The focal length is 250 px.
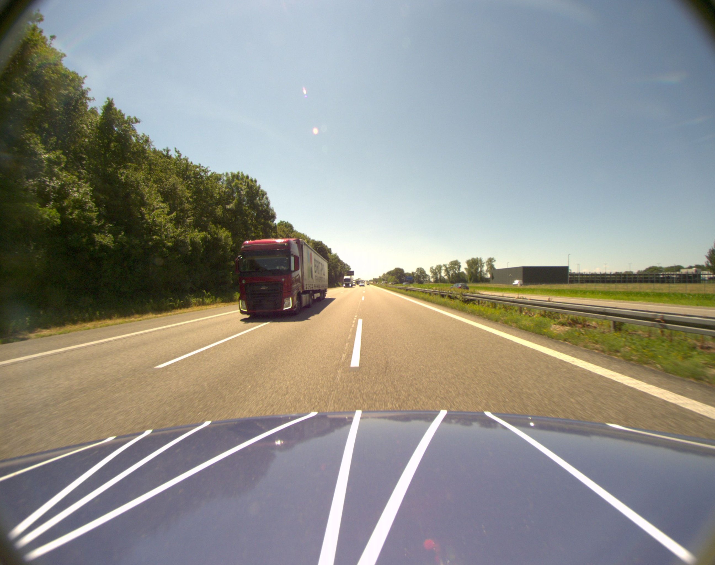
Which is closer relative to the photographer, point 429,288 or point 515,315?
point 515,315

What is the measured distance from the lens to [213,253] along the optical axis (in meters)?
24.3

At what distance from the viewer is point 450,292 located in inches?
715

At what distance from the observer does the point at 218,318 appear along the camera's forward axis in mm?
12602

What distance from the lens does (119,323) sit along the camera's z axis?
1183 cm

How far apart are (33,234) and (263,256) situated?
1052 centimetres

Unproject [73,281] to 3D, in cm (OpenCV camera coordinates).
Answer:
(-1473, -20, 1296)

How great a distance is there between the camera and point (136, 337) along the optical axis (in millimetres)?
8488

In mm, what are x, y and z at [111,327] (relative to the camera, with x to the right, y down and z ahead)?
(-10586, 1811, 10754)

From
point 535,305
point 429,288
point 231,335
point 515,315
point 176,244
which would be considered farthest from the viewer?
point 429,288

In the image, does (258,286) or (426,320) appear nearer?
(426,320)

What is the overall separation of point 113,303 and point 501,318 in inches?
795

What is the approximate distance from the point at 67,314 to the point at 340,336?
14599mm

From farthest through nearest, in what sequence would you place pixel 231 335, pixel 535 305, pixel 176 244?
pixel 176 244
pixel 535 305
pixel 231 335

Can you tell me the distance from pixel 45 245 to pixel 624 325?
22.0 m

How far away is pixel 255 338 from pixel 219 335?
1.67 metres

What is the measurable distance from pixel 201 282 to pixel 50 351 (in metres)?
16.3

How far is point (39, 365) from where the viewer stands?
221 inches

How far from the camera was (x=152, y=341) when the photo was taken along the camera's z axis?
7.84 m

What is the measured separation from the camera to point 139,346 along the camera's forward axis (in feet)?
23.5

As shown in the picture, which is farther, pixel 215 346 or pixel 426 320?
pixel 426 320

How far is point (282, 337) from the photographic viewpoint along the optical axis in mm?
7788

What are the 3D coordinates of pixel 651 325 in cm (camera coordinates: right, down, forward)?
(708, 98, 607)
